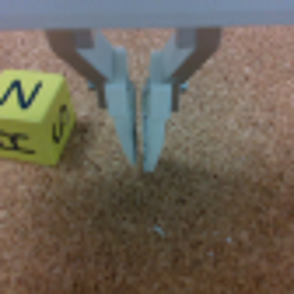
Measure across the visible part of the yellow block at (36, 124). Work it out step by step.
Real size ~ 4.7 cm
Edges: (36, 71), (36, 162)
Apparent size = 162 - 71 = 91 px
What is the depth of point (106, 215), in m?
0.18
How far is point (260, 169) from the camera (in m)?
0.19
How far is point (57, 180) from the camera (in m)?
0.19
